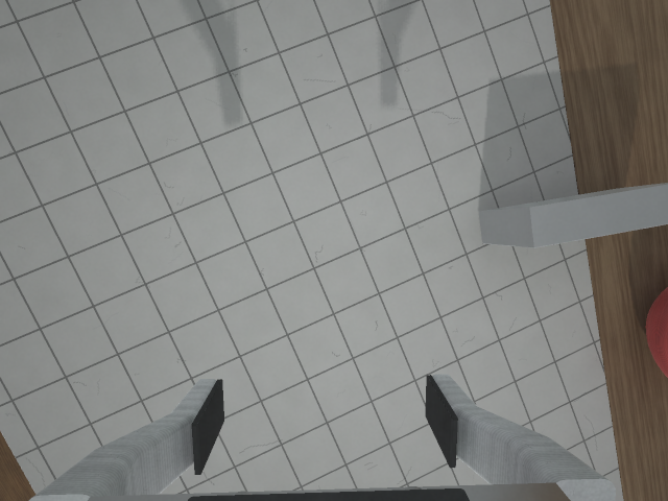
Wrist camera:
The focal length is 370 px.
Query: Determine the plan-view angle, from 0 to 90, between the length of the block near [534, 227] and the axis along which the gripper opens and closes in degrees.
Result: 9
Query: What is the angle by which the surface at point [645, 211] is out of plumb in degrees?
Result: 90
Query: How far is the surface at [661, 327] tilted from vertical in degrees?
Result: 14
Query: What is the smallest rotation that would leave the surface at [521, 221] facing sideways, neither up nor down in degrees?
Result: 0
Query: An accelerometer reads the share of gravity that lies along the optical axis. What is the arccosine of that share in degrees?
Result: 8
